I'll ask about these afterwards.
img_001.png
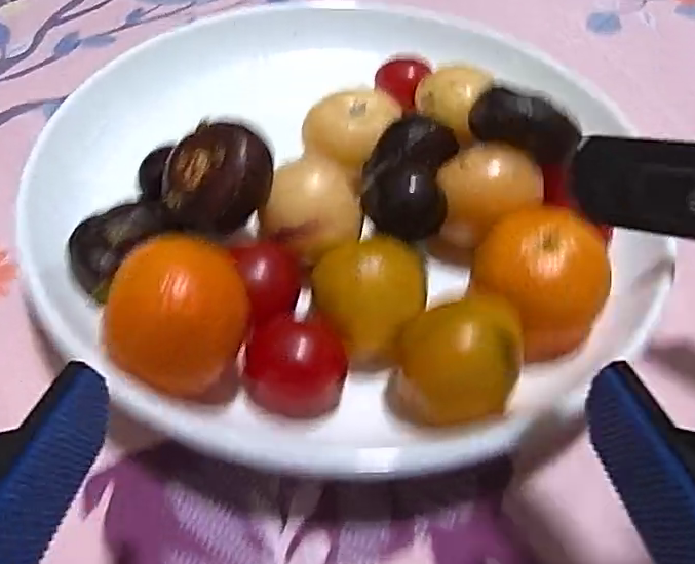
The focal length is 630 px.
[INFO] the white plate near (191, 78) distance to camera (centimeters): 29.0
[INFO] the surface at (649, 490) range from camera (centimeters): 9.0
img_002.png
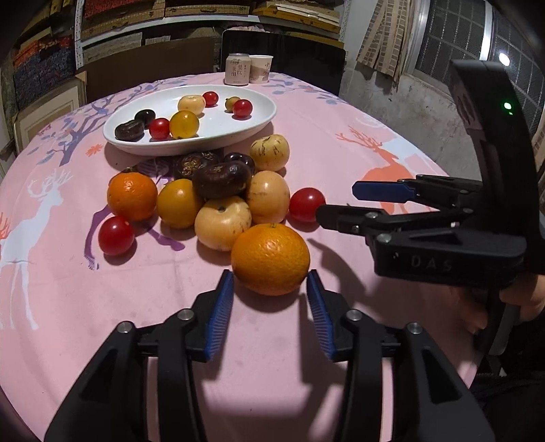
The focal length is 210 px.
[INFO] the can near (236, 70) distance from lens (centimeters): 41.8
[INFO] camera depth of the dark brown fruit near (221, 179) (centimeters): 12.9
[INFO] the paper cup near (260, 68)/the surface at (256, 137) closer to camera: surface at (256, 137)
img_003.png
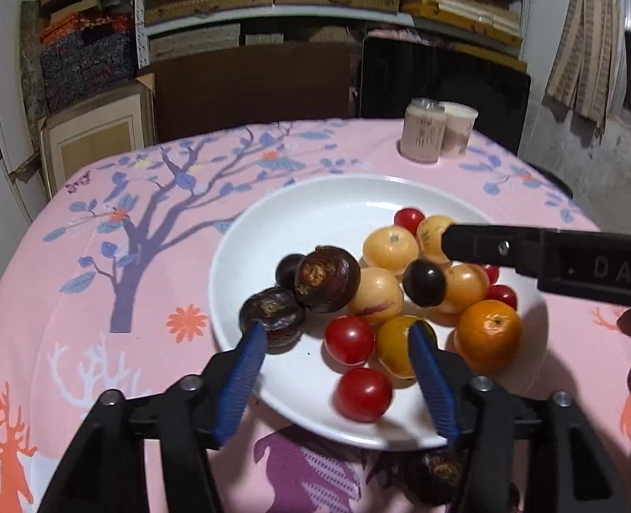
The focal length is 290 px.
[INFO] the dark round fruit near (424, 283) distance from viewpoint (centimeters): 16.6
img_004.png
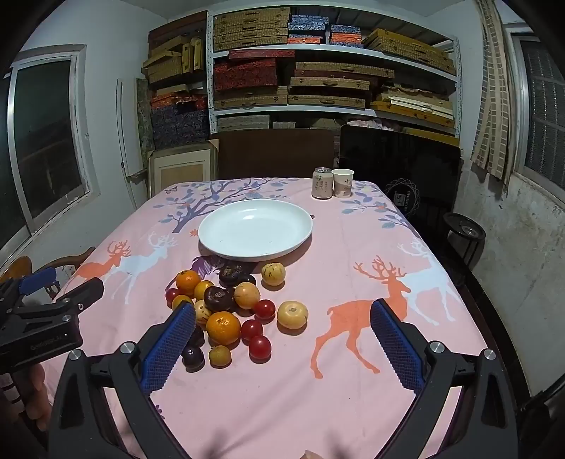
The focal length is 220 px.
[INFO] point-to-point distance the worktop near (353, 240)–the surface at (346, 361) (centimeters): 29.0
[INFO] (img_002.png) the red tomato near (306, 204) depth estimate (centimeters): 16.3
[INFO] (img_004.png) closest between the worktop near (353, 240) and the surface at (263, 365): surface at (263, 365)
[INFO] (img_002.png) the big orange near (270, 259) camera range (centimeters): 10.8
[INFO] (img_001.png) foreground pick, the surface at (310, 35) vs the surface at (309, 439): surface at (309, 439)
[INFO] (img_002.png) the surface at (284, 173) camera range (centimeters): 22.1
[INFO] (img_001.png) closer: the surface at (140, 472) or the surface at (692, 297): surface at (140, 472)
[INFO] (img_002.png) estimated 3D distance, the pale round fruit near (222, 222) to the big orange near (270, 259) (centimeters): 4.3
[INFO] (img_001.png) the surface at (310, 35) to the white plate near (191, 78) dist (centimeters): 6.9
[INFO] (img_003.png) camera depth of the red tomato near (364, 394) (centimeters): 13.5
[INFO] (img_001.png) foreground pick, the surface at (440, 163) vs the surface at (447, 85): surface at (440, 163)
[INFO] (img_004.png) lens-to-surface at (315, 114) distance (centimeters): 136.8
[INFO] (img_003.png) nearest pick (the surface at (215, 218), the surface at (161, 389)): surface at (161, 389)
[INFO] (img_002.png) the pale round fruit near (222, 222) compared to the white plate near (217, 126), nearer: pale round fruit
